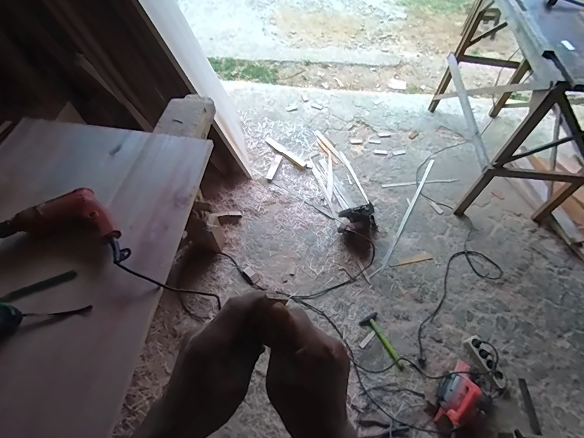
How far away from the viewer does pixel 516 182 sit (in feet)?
5.493

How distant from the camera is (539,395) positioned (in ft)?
4.063

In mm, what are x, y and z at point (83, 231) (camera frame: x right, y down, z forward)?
(-461, 29, 691)

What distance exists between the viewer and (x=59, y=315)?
627mm

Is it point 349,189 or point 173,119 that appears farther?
point 349,189

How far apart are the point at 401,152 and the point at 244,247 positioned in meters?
1.141

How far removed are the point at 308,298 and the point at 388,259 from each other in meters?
0.447

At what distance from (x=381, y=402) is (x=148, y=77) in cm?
170.1

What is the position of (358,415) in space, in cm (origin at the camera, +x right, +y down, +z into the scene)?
(25.2, 74.5, 118.6)

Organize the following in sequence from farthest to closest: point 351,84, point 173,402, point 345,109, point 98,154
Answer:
1. point 351,84
2. point 345,109
3. point 98,154
4. point 173,402

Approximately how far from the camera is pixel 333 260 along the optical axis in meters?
1.546

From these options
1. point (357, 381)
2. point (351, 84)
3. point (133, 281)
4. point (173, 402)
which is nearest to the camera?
point (173, 402)

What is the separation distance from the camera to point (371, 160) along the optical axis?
191.7 cm

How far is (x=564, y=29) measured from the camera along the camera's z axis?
3.941ft

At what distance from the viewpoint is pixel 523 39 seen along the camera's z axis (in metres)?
1.250

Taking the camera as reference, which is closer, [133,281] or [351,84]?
[133,281]

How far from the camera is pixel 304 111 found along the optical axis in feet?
7.148

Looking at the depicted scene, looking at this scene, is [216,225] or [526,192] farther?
[526,192]

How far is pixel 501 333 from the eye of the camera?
135.3cm

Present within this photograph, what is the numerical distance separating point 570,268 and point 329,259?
1.183m

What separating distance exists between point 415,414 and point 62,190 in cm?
139.0

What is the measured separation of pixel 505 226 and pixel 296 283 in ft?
3.767

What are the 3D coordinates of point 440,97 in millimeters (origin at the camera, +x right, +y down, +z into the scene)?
(954, -783, 2011)
